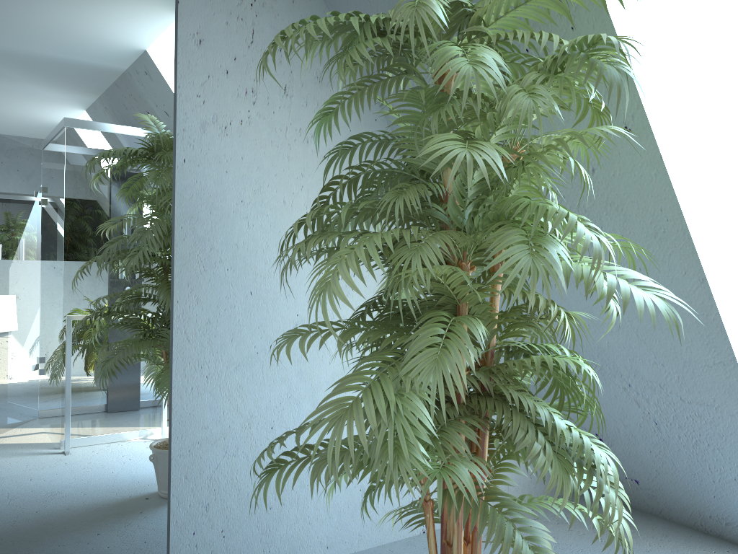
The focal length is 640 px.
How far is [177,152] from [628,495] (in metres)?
2.65

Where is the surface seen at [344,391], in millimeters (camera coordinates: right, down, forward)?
(-46, 219, 1226)

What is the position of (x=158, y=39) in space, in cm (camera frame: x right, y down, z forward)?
(-72, -81, 218)

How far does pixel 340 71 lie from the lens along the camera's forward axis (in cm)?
134

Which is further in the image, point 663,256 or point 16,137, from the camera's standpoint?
point 663,256

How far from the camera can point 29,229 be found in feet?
6.47

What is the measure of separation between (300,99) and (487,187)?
130 cm

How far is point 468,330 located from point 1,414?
1.44 metres

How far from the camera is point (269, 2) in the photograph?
7.87 feet

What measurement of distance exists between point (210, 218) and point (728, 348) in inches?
72.9

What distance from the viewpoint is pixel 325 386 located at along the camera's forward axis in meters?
2.56

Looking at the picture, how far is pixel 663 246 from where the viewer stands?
211 centimetres

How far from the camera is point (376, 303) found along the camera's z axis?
1707mm

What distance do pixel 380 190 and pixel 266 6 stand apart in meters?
1.05

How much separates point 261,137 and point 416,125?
1.08 m

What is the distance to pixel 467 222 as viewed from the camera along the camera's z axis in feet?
4.74

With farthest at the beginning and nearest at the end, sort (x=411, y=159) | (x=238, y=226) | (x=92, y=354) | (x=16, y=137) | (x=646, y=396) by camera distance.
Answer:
1. (x=646, y=396)
2. (x=238, y=226)
3. (x=92, y=354)
4. (x=16, y=137)
5. (x=411, y=159)

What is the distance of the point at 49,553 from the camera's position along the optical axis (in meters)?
2.02

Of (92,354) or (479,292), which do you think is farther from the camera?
(92,354)

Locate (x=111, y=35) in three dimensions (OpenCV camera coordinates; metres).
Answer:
(-0.85, -0.79, 2.10)

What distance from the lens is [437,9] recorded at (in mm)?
1124

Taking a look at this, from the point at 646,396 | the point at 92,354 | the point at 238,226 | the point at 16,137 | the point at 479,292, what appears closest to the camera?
the point at 479,292

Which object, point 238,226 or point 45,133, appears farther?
point 238,226
